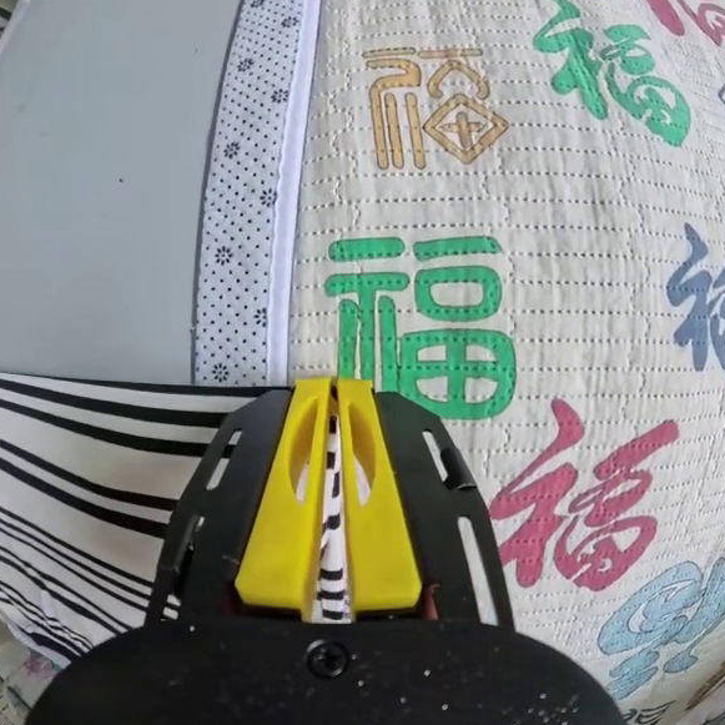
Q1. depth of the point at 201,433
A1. Estimated at 7.5 in.

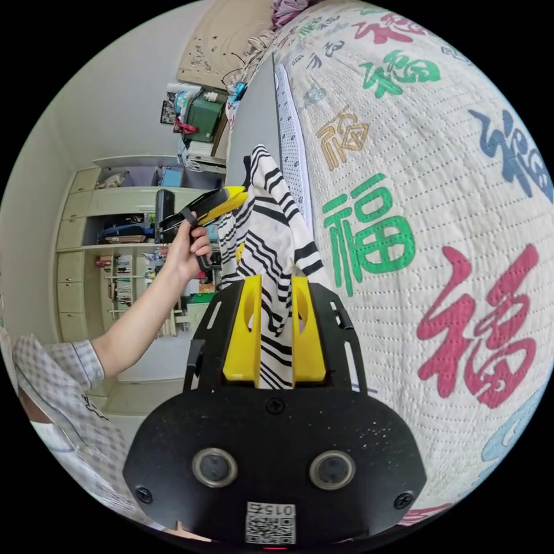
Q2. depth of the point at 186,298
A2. Estimated at 88.9 in.

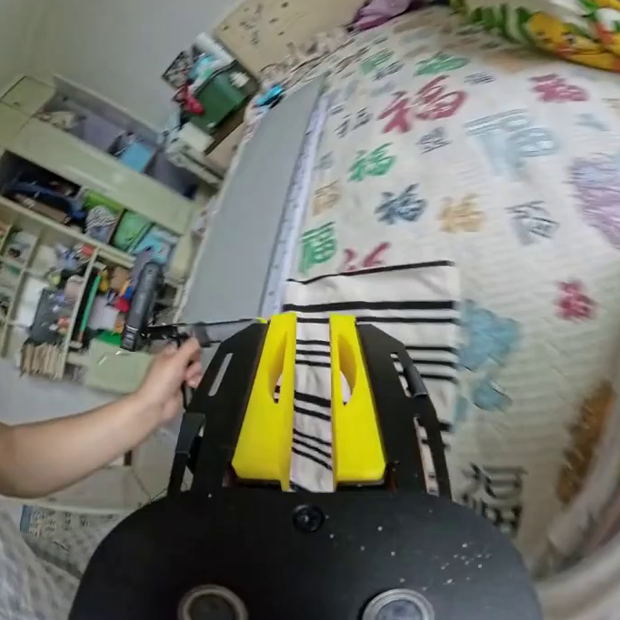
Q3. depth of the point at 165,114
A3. Estimated at 72.5 in.

